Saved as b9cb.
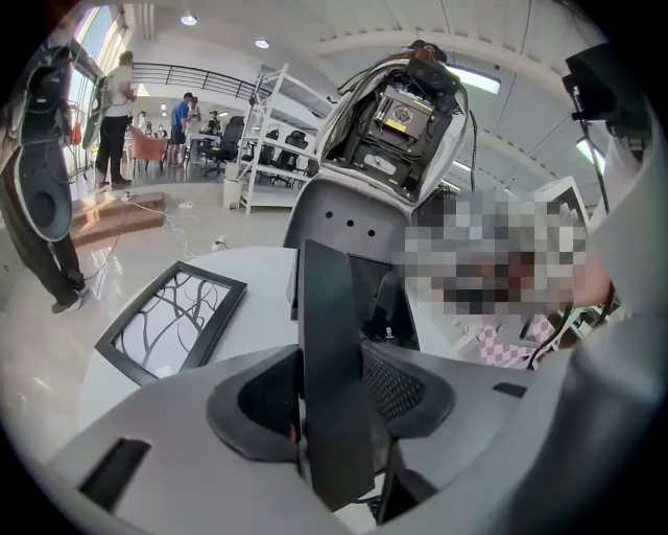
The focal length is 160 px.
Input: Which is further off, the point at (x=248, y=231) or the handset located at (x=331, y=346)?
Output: point at (x=248, y=231)
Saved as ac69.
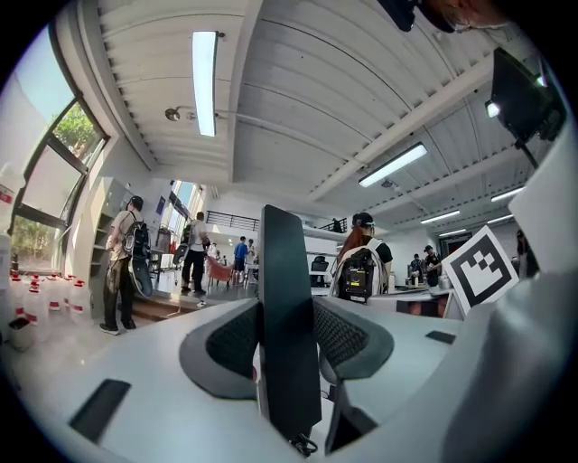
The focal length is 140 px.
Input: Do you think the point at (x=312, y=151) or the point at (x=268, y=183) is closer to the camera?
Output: point at (x=312, y=151)
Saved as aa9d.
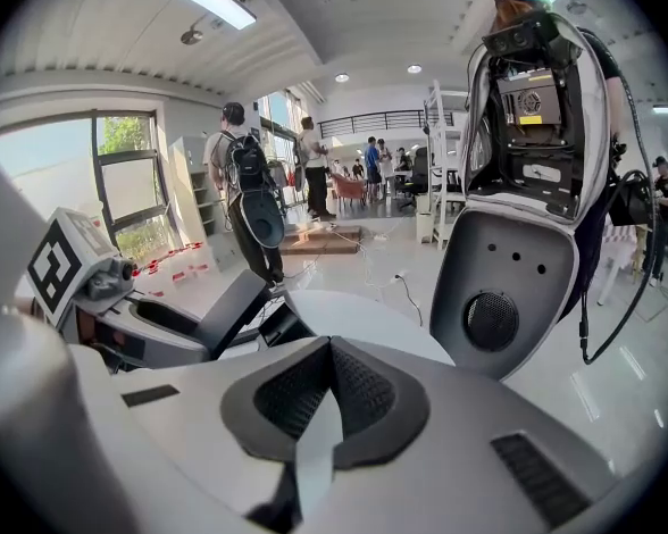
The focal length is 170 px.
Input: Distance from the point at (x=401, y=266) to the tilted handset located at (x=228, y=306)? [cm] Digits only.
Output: 177.9
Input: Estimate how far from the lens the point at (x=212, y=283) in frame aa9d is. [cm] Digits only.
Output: 184.6
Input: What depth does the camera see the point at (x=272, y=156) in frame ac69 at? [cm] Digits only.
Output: 219.6
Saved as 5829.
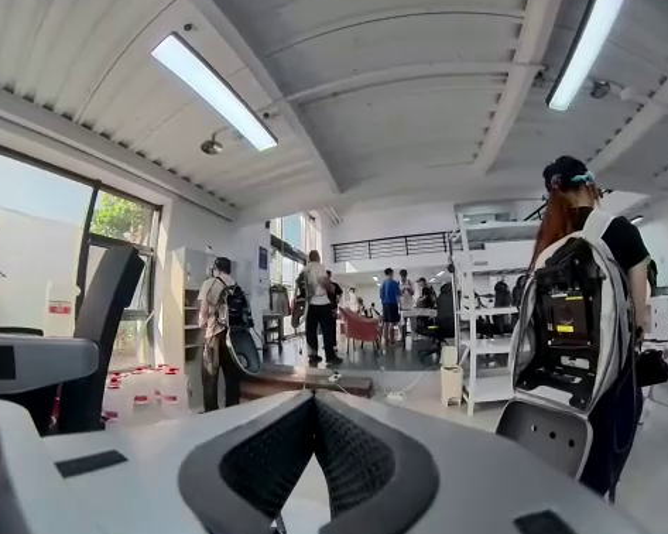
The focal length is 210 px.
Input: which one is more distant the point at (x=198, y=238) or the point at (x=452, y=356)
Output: point at (x=198, y=238)
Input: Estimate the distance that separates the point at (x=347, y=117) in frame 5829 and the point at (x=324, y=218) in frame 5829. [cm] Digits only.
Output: 386.7
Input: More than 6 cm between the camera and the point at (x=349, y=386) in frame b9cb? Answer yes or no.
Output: yes
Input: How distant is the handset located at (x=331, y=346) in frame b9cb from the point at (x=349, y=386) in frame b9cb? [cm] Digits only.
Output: 3.3
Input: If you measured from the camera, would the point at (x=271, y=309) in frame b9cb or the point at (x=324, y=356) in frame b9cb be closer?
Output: point at (x=324, y=356) in frame b9cb
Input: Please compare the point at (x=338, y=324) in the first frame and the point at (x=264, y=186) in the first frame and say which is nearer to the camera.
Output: point at (x=338, y=324) in the first frame
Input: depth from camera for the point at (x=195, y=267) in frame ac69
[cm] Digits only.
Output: 255.1
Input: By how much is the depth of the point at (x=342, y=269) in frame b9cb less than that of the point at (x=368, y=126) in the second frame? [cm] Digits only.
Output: 123.3
